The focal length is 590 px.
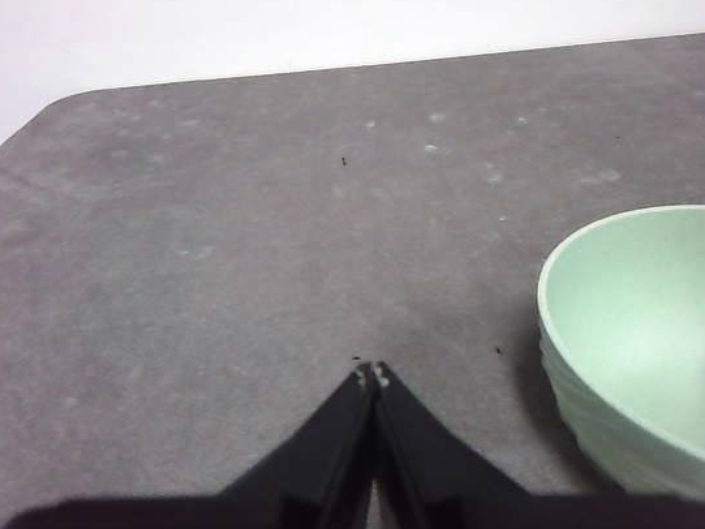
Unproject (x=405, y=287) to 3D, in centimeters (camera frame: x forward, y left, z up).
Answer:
(35.7, -3.2, -1.4)

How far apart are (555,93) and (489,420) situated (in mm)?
448

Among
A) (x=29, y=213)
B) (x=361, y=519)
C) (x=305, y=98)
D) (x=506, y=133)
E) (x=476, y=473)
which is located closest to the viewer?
(x=476, y=473)

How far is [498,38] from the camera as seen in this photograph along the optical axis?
0.743 m

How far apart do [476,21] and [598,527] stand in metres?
0.763

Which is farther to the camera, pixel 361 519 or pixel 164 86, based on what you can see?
pixel 164 86

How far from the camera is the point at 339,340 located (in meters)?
0.323

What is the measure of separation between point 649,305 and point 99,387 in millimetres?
275

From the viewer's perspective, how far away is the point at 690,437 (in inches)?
9.53

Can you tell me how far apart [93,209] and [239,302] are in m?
0.199

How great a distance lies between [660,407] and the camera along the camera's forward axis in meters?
0.259

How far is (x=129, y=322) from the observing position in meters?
0.354

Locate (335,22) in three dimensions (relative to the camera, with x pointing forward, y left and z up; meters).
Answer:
(0.725, 0.020, 0.295)

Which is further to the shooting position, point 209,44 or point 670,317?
point 209,44

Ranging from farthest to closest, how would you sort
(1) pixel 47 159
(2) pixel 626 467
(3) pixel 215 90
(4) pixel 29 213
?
(3) pixel 215 90 → (1) pixel 47 159 → (4) pixel 29 213 → (2) pixel 626 467

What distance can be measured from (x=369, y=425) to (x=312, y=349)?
21.0cm

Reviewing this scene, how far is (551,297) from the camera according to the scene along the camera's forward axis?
0.747ft

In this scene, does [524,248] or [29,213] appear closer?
[524,248]

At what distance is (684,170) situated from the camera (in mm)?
448

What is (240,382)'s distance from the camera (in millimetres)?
304

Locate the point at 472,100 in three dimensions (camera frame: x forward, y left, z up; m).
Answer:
(0.614, -0.125, 0.171)

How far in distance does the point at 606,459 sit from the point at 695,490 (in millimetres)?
33

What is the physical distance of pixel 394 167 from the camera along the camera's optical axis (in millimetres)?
501
